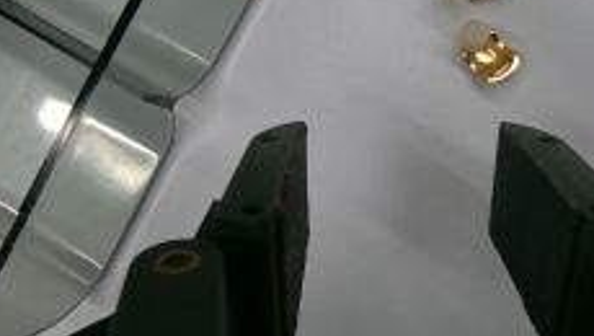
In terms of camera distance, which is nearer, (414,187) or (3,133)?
(414,187)

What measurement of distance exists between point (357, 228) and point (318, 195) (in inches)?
0.49

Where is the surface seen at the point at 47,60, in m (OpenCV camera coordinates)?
(-0.064, -0.028, 0.151)

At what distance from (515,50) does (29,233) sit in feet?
0.43

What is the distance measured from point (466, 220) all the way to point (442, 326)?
26mm

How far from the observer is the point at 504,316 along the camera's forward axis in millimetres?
127

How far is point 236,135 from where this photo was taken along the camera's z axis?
14.1 centimetres

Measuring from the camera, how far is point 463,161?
0.421ft

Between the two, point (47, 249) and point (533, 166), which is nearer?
point (533, 166)

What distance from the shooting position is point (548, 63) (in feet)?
0.41

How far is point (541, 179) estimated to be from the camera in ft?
0.26

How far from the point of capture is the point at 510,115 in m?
0.13

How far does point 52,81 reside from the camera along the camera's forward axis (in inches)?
5.93

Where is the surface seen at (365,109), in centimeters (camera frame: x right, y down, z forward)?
(1.7, -1.4, 13.3)

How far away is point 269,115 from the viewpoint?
13.9 cm

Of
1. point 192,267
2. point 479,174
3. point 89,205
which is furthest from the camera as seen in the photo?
point 89,205

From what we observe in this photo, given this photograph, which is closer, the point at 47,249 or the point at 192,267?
the point at 192,267

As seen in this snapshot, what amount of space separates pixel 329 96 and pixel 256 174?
0.190 ft

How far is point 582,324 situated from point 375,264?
67mm

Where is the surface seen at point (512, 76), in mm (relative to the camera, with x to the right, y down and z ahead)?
(50, -21, 125)

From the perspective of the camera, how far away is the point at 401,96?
131 millimetres

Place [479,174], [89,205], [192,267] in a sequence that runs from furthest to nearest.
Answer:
[89,205]
[479,174]
[192,267]
